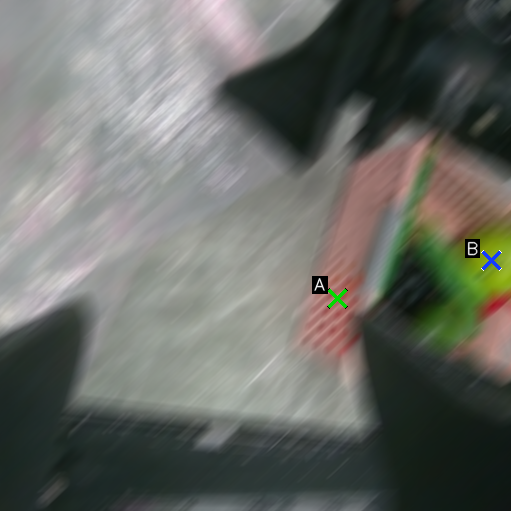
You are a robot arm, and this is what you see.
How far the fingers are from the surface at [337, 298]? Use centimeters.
26.6

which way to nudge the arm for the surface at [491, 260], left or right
right

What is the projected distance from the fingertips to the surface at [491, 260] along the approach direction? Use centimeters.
22.4

